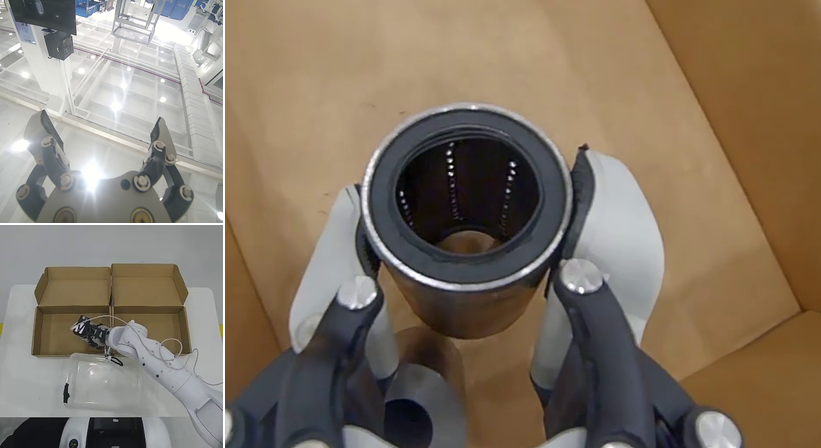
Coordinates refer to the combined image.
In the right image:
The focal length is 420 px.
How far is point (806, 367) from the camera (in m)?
0.136
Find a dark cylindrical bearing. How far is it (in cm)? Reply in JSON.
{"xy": [463, 302], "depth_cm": 10.2}
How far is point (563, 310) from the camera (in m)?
0.086
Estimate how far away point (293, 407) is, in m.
0.067
